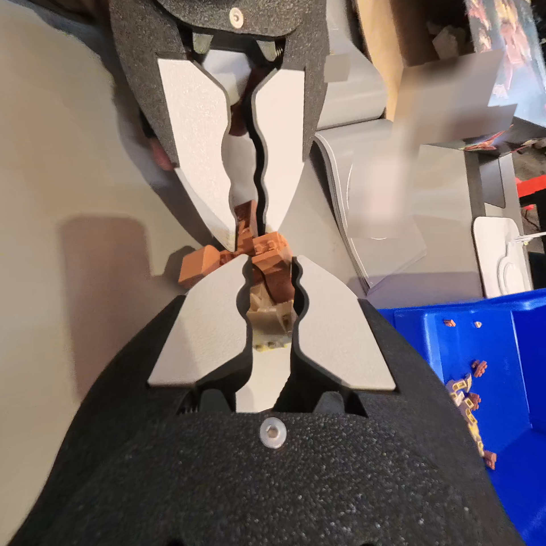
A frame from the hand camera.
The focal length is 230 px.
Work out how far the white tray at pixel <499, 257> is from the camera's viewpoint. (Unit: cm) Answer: In camera coordinates, the white tray at pixel <499, 257> has a depth of 39.3 centimeters.
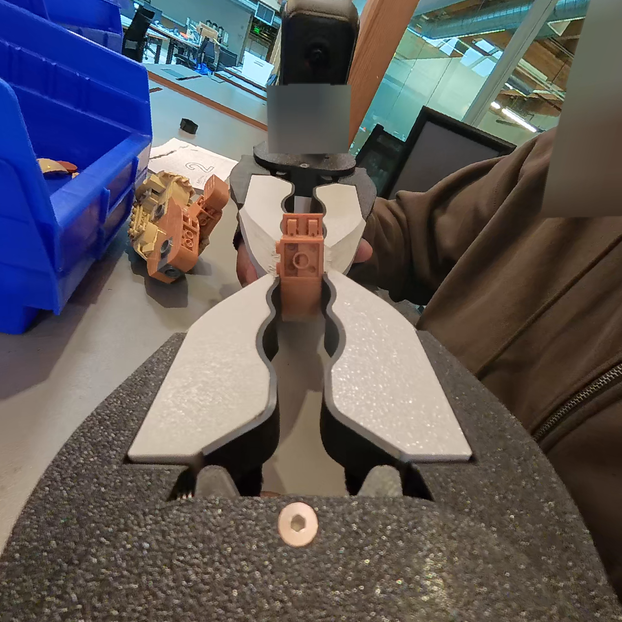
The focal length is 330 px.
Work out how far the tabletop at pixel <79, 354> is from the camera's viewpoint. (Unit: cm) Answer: In camera coordinates, the tabletop at pixel <79, 354> has a depth of 18.2 centimeters.
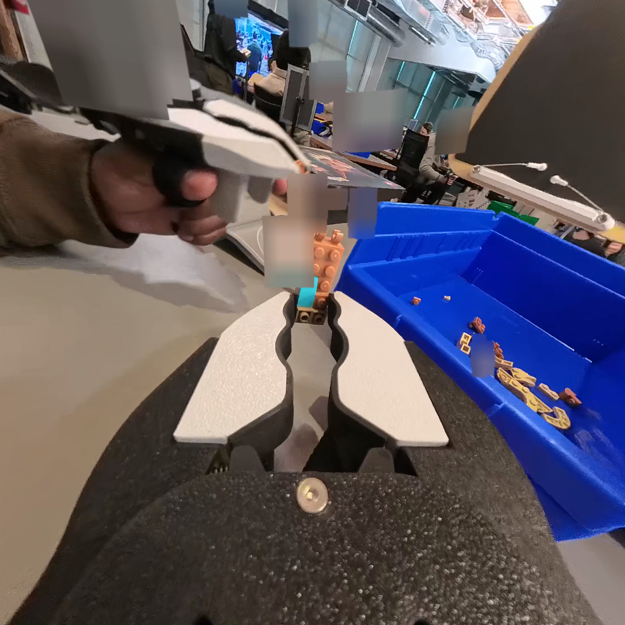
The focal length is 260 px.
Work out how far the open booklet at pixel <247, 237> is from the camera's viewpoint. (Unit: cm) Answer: In camera coordinates, the open booklet at pixel <247, 237> has a depth of 32.1 centimeters.
